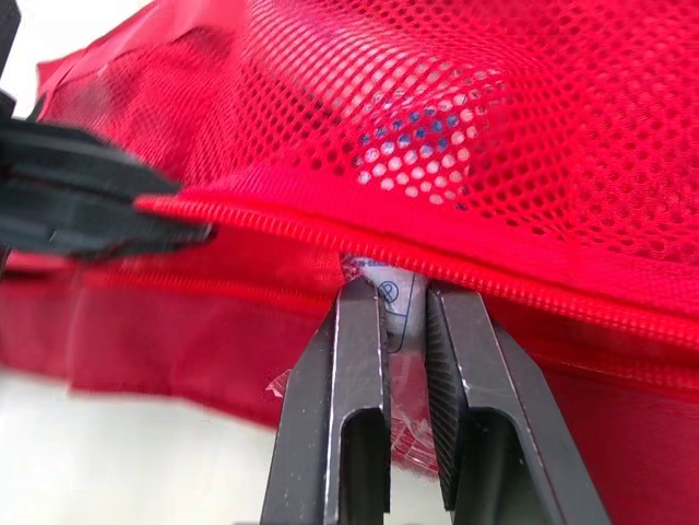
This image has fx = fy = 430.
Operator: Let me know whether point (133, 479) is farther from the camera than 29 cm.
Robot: nope
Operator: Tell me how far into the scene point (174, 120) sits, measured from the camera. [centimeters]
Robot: 16.4 cm
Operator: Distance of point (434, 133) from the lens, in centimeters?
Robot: 9.7 cm
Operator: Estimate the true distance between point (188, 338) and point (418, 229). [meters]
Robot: 0.100 m
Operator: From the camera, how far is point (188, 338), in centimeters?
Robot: 14.9 cm
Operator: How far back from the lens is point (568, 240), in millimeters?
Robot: 93 mm
